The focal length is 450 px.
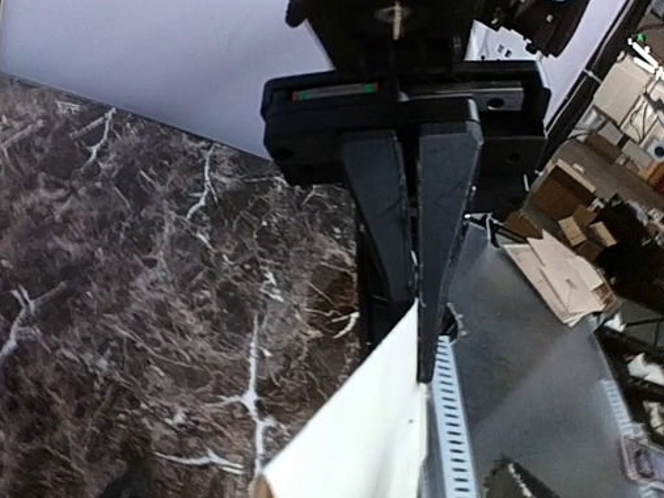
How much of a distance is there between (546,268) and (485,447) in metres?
0.491

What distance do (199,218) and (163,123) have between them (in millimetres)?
225

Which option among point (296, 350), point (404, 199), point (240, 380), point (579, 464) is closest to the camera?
point (404, 199)

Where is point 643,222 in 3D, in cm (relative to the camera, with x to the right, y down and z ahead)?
(244.5, -21.3, 294.4)

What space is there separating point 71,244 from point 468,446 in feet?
1.532

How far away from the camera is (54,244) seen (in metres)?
0.400

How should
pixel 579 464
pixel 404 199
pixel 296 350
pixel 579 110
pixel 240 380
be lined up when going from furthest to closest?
pixel 579 110 > pixel 579 464 > pixel 296 350 > pixel 240 380 > pixel 404 199

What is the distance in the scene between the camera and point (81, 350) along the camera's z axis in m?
0.336

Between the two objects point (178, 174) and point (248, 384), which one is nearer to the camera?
point (248, 384)

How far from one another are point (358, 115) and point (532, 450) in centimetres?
48.8

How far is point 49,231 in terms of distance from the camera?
408 millimetres

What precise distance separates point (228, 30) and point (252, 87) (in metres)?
0.101

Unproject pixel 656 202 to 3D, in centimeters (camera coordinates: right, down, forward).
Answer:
(361.0, -51.8, 408.5)

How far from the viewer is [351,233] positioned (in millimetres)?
637

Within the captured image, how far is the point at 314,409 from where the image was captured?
399mm

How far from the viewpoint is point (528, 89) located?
0.142 meters

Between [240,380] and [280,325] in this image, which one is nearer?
[240,380]

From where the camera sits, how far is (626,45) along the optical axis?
0.590 m

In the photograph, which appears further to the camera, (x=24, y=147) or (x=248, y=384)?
(x=24, y=147)

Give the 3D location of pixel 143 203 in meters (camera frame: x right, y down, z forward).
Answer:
(-0.223, -0.054, 0.500)

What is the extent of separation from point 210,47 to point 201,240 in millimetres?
341

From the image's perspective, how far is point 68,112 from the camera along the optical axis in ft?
1.875

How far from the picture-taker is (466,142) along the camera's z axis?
13.1 centimetres
